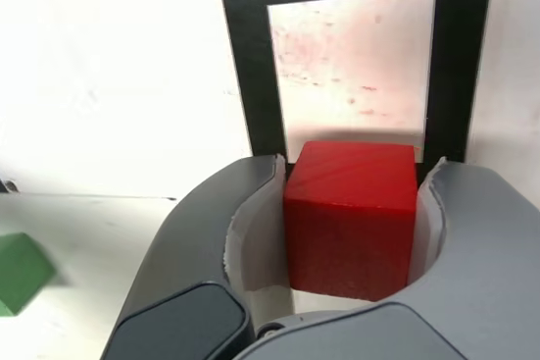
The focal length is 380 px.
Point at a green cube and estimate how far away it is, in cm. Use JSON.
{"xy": [9, 273], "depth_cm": 25.0}
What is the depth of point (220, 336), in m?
0.07
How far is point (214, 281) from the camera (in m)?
0.07
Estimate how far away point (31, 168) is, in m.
0.23
